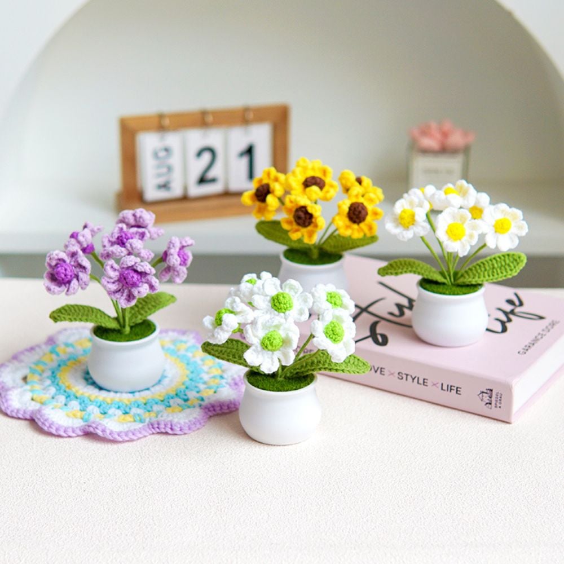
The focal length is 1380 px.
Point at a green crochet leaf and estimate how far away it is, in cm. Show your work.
Location: (325, 365)
Edges: (282, 373), (368, 364)
Size in the image = √((368 − 282)² + (373 − 364)²) = 86 px
Actual size ≈ 6.2 cm
Distance from the camera = focal length × actual size ÷ size in the image = 1380 × 6.2 ÷ 86 = 99.5 cm
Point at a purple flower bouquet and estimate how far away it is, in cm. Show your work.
Location: (118, 274)
Edges: (50, 314), (193, 242)
Size in the image = √((193 − 50)² + (314 − 242)²) = 160 px
Actual size ≈ 12.1 cm
Distance from the camera = focal length × actual size ÷ size in the image = 1380 × 12.1 ÷ 160 = 104.4 cm
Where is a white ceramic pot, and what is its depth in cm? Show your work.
Location: (280, 414)
Edges: (239, 414), (320, 414)
Size in the image = 320 − 239 = 81 px
Actual size ≈ 6.0 cm
Distance from the camera = focal length × actual size ÷ size in the image = 1380 × 6.0 ÷ 81 = 102.2 cm
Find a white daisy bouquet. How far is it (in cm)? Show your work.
Location: (280, 333)
Edges: (204, 324), (353, 339)
Size in the image = √((353 − 204)² + (339 − 324)²) = 150 px
Actual size ≈ 10.6 cm
Distance from the camera = focal length × actual size ÷ size in the image = 1380 × 10.6 ÷ 150 = 97.5 cm
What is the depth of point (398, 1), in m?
1.762
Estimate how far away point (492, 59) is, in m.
1.801
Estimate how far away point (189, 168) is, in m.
1.673
